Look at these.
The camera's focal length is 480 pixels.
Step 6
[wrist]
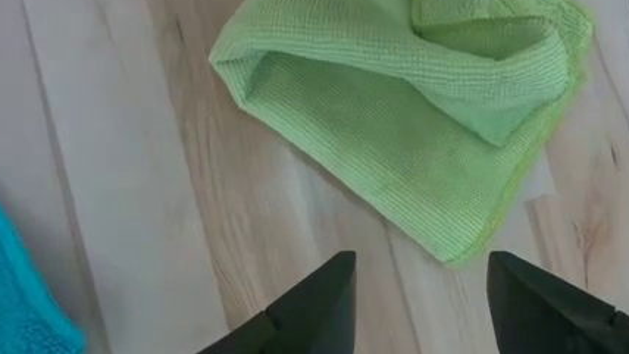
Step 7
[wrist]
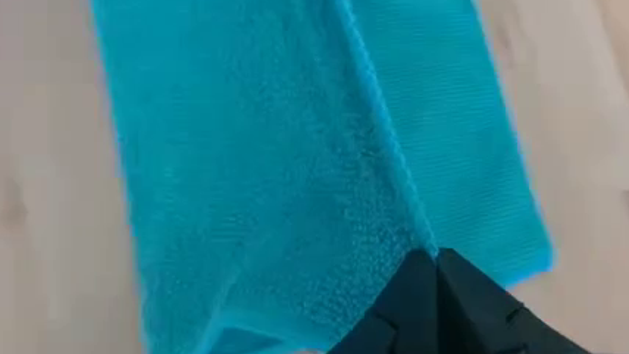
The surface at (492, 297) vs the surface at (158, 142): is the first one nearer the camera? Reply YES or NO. YES
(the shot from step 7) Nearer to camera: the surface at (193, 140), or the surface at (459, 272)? surface at (459, 272)
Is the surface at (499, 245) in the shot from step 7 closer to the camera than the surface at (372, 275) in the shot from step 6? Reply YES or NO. YES
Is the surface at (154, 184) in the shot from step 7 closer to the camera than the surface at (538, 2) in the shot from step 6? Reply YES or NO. YES
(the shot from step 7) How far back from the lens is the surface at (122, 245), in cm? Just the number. 18.1
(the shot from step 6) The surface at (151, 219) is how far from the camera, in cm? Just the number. 20.0
